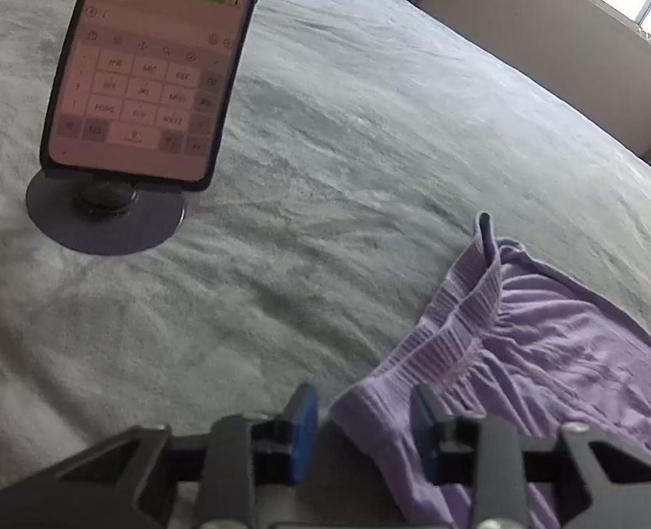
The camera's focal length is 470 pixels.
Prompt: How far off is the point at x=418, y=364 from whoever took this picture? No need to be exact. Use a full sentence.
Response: The camera is separated from the point at x=418, y=364 by 8 in.

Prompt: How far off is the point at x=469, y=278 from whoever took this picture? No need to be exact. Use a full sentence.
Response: The camera is separated from the point at x=469, y=278 by 11 in.

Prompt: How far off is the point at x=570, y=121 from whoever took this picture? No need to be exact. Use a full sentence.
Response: The camera is separated from the point at x=570, y=121 by 43 in.

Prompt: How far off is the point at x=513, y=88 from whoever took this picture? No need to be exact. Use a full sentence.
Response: The camera is separated from the point at x=513, y=88 by 41 in.

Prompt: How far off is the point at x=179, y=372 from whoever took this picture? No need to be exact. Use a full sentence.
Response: The camera is separated from the point at x=179, y=372 by 7 in.

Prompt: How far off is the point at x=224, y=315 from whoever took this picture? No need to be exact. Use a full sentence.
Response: The camera is separated from the point at x=224, y=315 by 8 in.

